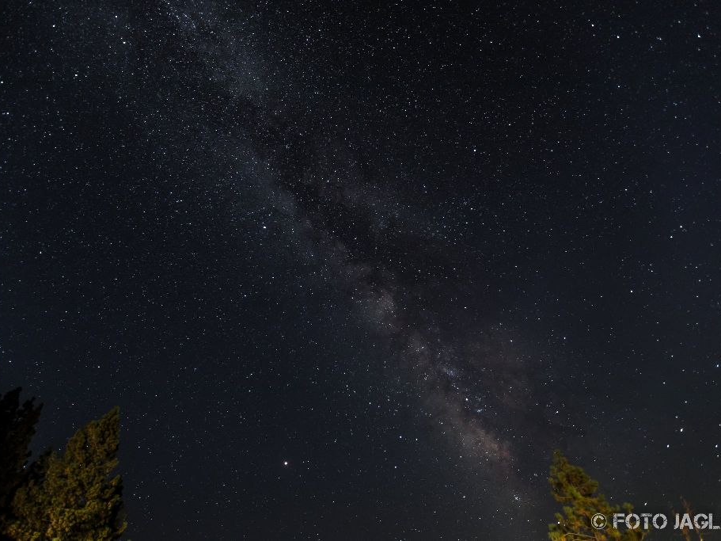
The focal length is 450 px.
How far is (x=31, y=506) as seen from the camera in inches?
472

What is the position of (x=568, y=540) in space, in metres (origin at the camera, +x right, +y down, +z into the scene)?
(5.82, 7.59, 12.92)

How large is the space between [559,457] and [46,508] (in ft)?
48.1

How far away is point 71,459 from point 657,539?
48573mm

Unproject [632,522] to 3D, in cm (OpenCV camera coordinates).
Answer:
(730, 679, 1246)

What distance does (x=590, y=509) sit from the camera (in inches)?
506

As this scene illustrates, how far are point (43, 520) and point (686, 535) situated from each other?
2627 cm

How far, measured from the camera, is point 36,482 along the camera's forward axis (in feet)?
41.0

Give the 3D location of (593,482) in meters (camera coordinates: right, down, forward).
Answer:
(6.62, 6.08, 13.18)

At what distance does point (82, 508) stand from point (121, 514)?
3.87 ft

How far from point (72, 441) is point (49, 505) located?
1.71 m

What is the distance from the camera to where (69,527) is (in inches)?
471

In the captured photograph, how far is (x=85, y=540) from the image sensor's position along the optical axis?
12.1 meters

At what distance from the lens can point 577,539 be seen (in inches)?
506

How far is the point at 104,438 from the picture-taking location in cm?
1348

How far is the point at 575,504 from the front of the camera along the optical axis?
42.9ft

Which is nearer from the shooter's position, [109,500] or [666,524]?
[109,500]

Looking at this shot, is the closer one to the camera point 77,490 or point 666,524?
point 77,490

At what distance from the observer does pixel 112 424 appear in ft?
45.6

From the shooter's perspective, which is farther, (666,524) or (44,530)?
(666,524)

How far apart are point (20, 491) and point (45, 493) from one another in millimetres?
595
